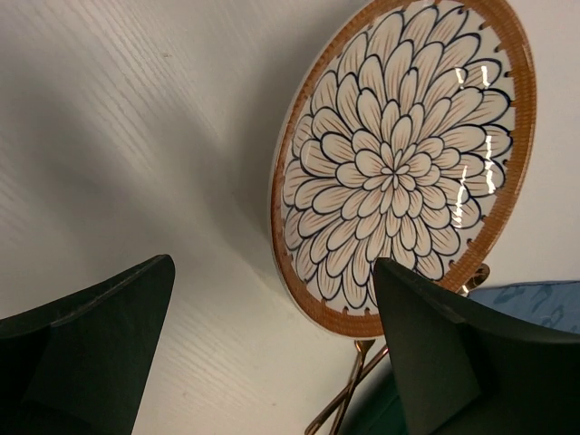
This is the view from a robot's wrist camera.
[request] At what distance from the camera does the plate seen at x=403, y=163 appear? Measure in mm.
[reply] The depth is 232 millimeters.
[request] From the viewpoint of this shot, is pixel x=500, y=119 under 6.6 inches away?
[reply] Nope
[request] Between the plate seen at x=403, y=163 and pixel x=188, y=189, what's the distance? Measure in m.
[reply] The distance is about 0.141 meters.
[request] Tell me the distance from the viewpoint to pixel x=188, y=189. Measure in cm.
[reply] 16.7 centimeters.
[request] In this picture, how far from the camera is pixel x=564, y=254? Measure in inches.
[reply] That's 16.6 inches.
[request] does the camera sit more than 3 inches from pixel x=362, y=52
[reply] Yep
